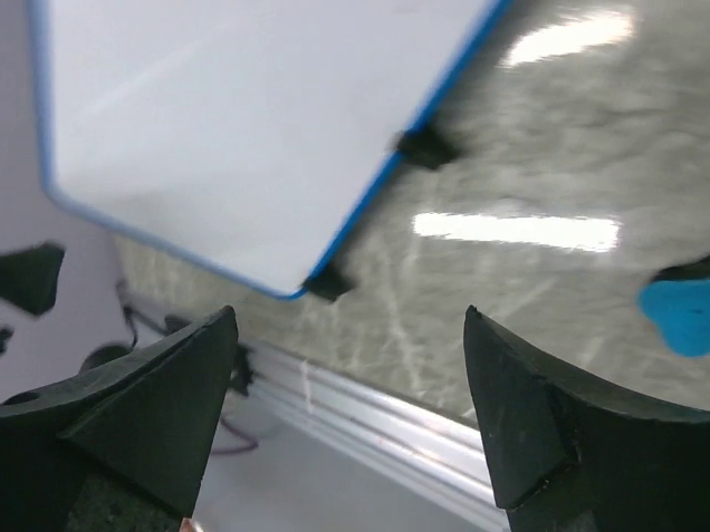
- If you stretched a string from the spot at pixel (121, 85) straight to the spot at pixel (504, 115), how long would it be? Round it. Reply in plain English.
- Between the spot at pixel (121, 85) and the spot at pixel (504, 115), the distance is 9 in.
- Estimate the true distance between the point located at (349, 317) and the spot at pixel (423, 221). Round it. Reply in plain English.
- The actual distance between the point located at (349, 317) and the spot at pixel (423, 221) is close to 5 in.
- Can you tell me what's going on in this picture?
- A blurry, tilted view between two dark gripper fingers shows a white panel with blue edging over a shiny mottled grey surface, with silvery rails below and a blue object at the right.
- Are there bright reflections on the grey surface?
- Yes, bright white streaks of light are reflected on it.
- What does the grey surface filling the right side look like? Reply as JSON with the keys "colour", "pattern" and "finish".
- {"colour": "grey", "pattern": "mottled", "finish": "shiny"}
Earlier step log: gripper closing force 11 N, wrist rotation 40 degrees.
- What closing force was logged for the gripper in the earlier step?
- 11 N
